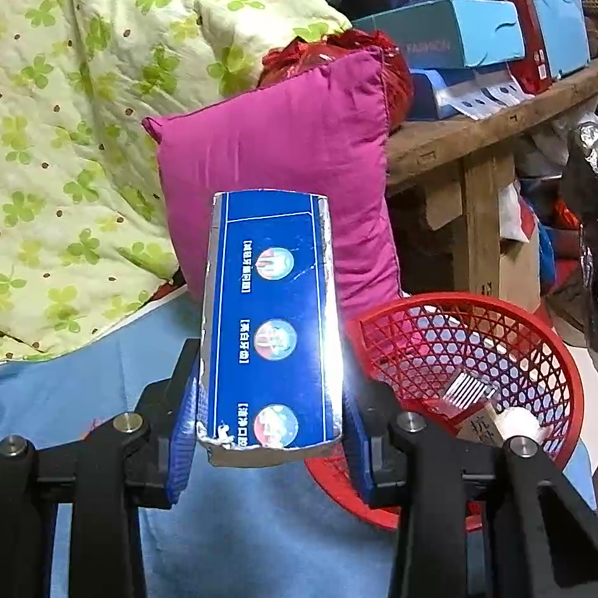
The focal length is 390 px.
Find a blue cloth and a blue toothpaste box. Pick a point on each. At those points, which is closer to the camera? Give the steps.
Blue cloth: at (223, 555), depth ≈ 29.6 cm
Blue toothpaste box: at (268, 396), depth ≈ 9.5 cm
Compare the depths: 9.5 < 29.6
Closer: blue toothpaste box
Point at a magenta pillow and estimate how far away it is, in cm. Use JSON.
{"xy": [314, 130], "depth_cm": 36.3}
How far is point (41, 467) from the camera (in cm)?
6.5
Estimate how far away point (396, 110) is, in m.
0.48
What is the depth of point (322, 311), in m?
0.11
